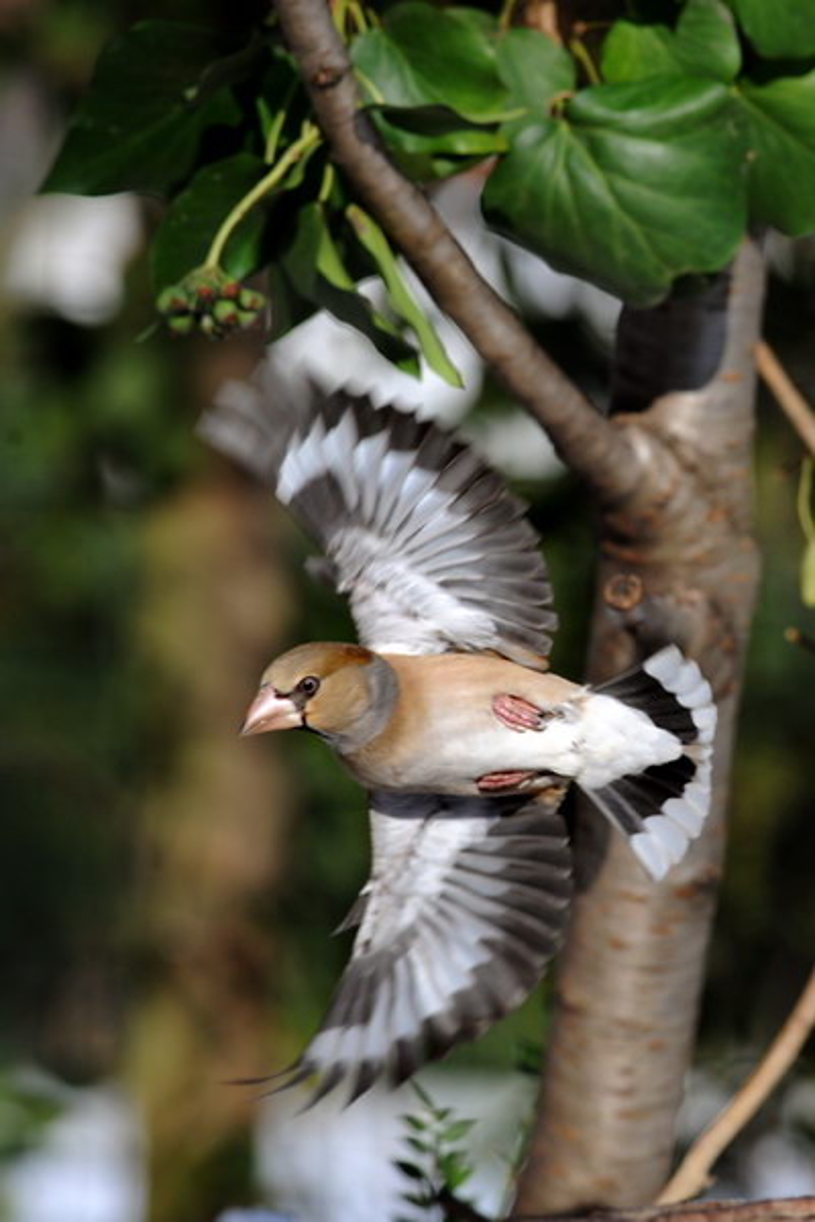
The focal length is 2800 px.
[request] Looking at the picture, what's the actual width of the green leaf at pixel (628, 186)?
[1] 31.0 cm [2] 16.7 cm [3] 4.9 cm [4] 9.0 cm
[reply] 4
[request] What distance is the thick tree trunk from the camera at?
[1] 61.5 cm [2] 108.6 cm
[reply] 2
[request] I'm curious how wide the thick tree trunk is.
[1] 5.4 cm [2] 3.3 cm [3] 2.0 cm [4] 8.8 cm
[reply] 1
